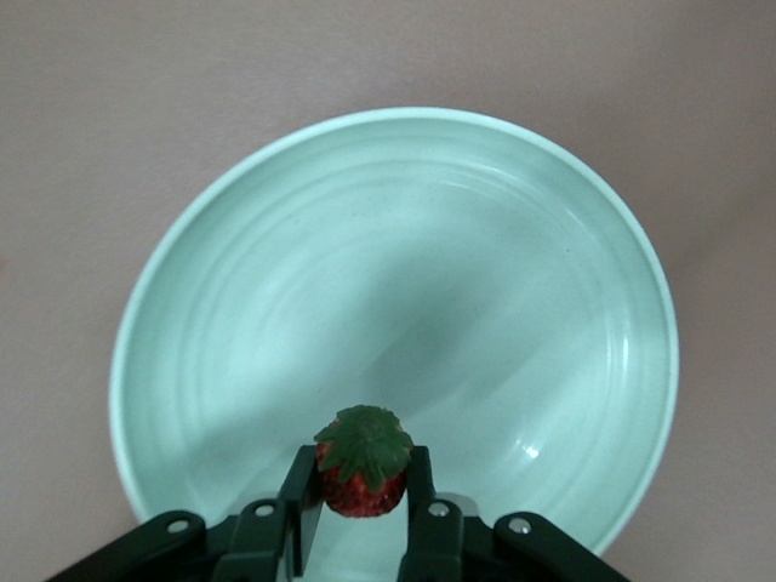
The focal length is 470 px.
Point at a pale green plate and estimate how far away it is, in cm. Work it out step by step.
Position in the image: (424, 263)
Edge pixels: (129, 302), (677, 342)
Apparent size = √((677 - 129)² + (342 - 302)²) = 549 px
True size ≈ 18.8 cm
Distance = focal length · true size / apparent size = 470 · 18.8 / 549 = 16.1 cm
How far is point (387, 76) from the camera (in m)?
0.164
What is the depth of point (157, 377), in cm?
15.5
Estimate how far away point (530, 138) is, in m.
0.151
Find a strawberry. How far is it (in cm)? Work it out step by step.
Position in the image: (365, 445)
Edge pixels: (359, 405), (372, 516)
Apparent size = √((372 - 359)² + (516 - 405)²) = 112 px
True size ≈ 3.4 cm
Distance = focal length · true size / apparent size = 470 · 3.4 / 112 = 14.3 cm
